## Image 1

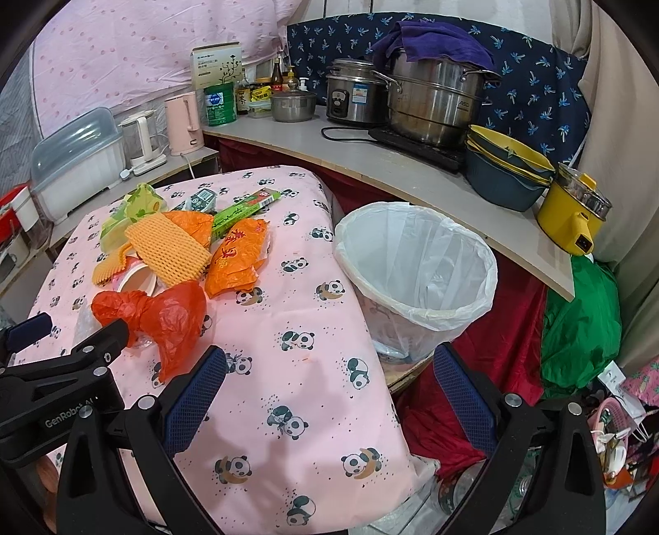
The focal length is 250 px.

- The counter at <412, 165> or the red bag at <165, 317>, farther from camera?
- The farther one is the counter.
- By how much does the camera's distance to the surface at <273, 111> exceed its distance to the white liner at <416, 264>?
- by 31.3 centimeters
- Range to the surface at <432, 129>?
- 55.2 centimeters, roughly.
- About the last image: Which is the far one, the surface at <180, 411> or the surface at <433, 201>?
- The surface at <433, 201> is farther.
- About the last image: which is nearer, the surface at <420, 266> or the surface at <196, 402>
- The surface at <196, 402>, I think.
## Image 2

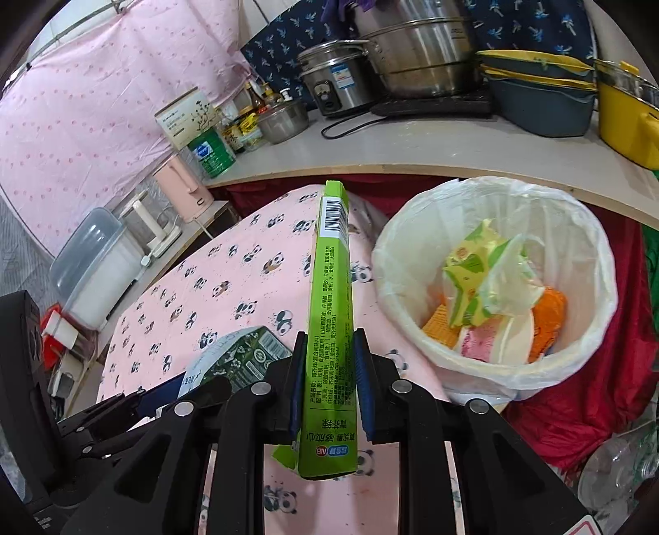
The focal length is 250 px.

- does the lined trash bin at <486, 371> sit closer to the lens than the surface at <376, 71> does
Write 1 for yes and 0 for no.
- 1
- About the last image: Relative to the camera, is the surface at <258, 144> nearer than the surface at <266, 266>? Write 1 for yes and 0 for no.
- 0
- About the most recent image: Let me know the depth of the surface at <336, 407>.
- It's 8.9 centimeters away.
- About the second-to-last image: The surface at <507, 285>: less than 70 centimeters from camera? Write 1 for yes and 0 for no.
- 1
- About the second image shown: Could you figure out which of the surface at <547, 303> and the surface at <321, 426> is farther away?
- That's the surface at <547, 303>.
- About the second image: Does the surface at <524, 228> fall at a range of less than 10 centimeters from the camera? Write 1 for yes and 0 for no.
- 0
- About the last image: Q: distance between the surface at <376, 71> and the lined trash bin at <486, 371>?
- I get 61.0 centimeters.
